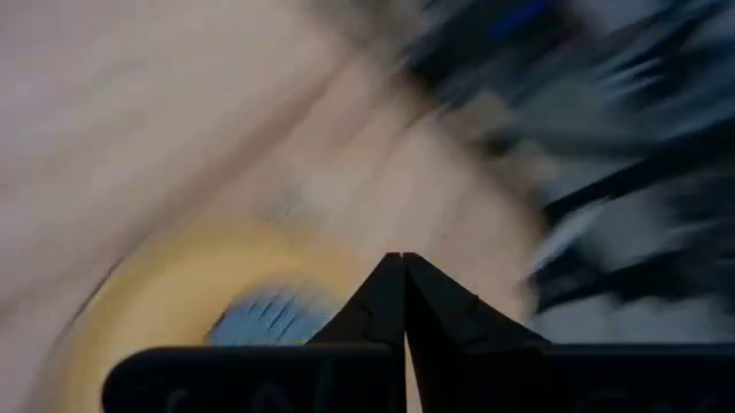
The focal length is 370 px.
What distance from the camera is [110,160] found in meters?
0.31

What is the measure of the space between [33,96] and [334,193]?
0.28m

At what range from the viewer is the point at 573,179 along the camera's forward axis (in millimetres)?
686

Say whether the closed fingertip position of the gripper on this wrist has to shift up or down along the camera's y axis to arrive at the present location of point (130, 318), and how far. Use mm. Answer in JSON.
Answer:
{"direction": "down", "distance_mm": 59}

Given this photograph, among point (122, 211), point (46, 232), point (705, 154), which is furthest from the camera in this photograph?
point (705, 154)

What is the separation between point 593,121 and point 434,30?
30.9 cm

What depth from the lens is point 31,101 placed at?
0.29 m

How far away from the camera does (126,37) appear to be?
0.37m

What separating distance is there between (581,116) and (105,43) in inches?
26.48

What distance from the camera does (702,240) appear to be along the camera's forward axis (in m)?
0.66

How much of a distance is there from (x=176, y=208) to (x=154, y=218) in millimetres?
20

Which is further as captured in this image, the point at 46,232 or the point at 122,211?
the point at 122,211

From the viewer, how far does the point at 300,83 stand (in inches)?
19.23

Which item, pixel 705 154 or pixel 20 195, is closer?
pixel 20 195

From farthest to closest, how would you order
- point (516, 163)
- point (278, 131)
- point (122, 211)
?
point (516, 163), point (278, 131), point (122, 211)

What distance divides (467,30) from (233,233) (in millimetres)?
511

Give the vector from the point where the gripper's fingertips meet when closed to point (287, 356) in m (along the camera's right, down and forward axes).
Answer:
(-0.018, -0.005, -0.075)

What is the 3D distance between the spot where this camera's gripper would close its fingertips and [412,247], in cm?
37.8

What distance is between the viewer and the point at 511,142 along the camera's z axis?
70.1 centimetres

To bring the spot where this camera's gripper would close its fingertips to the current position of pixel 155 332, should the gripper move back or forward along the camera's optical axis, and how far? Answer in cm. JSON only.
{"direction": "forward", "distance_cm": 16.5}

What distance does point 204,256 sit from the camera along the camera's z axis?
0.32m

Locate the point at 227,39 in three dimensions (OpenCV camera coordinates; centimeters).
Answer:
(-17.1, -20.5, 44.5)

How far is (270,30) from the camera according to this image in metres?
0.50

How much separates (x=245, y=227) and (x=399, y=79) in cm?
41.1

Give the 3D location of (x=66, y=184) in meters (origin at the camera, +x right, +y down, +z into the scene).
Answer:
(-0.234, -0.020, 0.283)

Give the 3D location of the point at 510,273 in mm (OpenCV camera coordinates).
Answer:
(224, 102, 592)

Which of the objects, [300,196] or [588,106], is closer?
[300,196]
